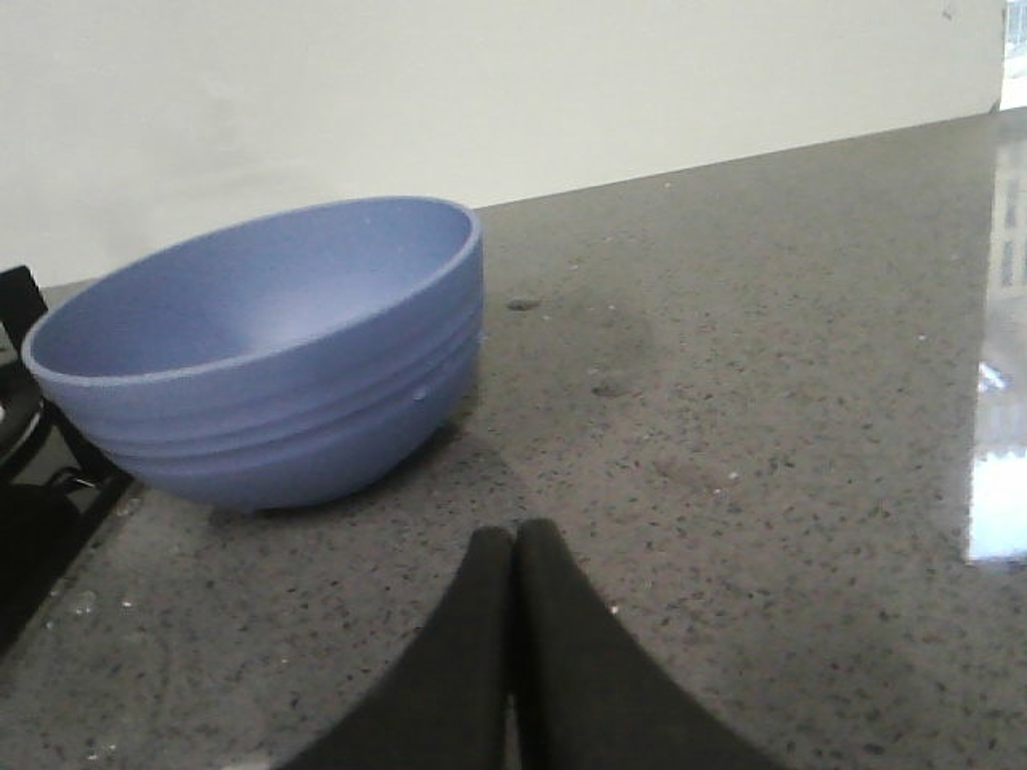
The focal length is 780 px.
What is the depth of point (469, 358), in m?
0.254
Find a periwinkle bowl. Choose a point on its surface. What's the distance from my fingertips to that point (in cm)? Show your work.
Where the fingertips would meet: pixel (524, 581), depth ≈ 11.7 cm
Periwinkle bowl: pixel (262, 364), depth ≈ 19.8 cm
Forward = object depth - fingertip depth = 19.8 - 11.7 = 8.1 cm
Right of the fingertips ≈ -6.5 cm
Down from the fingertips ≈ -3.3 cm
Straight-line distance = sqrt(forward^2 + right^2 + down^2) = sqrt(8.1^2 + (-6.5)^2 + (-3.3)^2) = 10.9 cm
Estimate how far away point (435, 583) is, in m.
0.221
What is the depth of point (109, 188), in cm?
54.8
